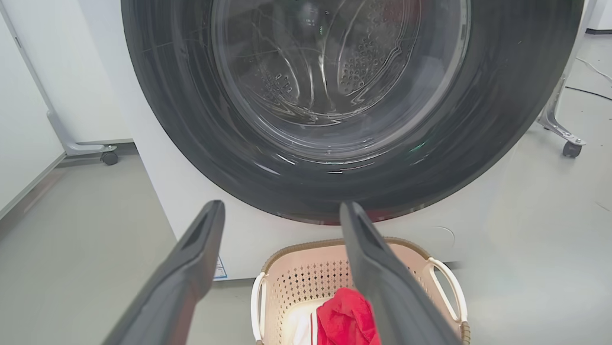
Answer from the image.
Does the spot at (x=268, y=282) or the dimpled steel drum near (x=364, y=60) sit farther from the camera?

The spot at (x=268, y=282).

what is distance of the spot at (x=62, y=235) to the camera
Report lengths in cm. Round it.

75 cm.

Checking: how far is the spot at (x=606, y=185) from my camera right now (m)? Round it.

0.84 m.

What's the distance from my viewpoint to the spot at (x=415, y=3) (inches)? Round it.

14 in.

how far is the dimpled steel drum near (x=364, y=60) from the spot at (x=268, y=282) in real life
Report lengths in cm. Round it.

36 cm.

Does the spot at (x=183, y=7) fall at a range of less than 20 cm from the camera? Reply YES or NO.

NO.

